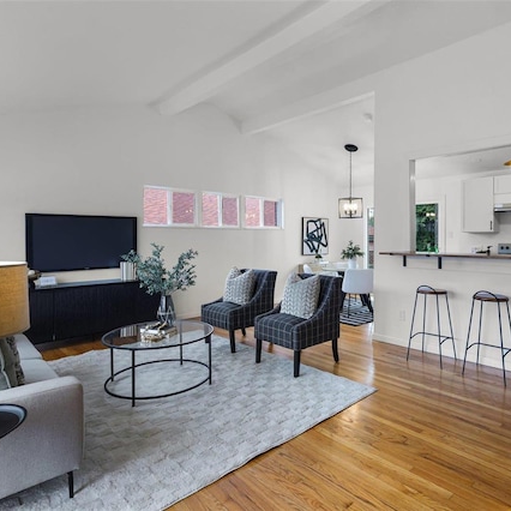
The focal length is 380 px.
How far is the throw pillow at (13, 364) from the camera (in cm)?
212.6
